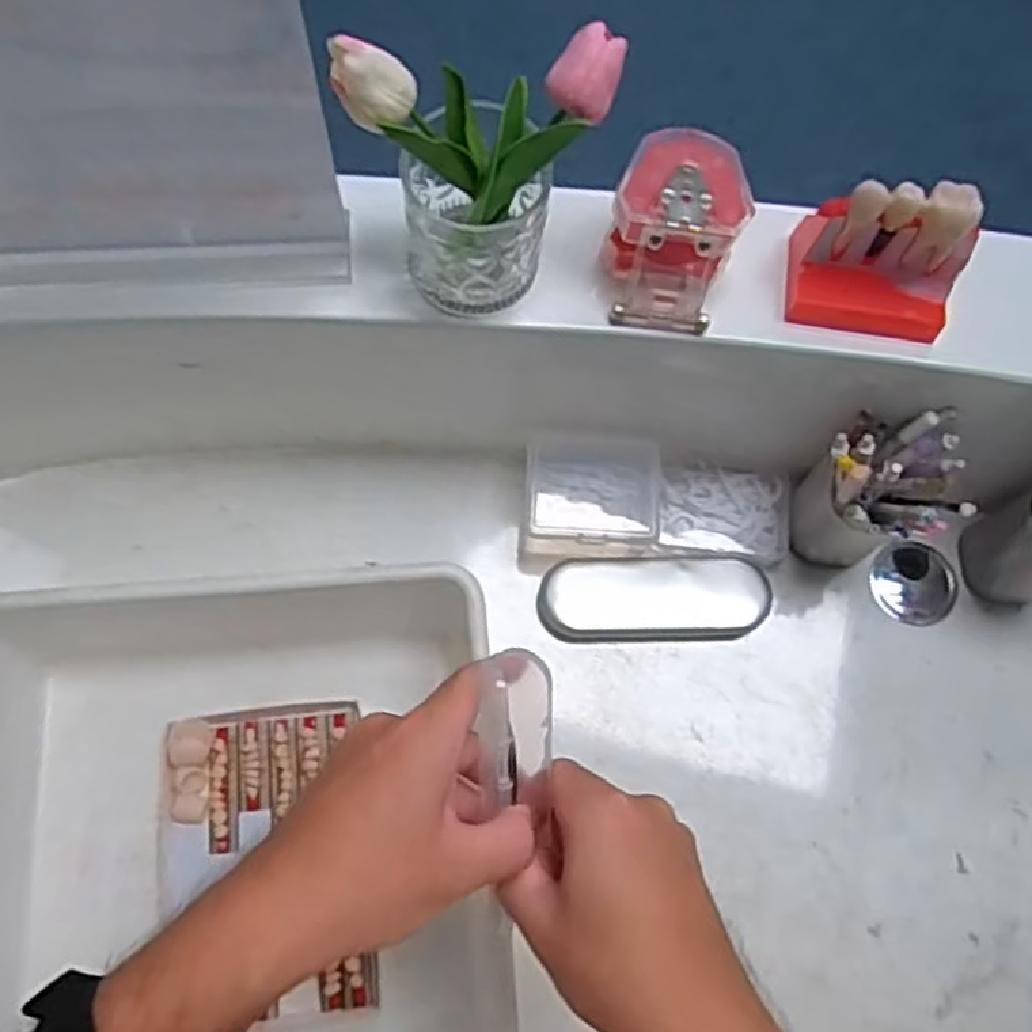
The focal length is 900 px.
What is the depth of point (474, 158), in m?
0.444
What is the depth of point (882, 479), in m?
0.610
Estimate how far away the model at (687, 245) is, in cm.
52.4
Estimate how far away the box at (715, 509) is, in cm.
70.5
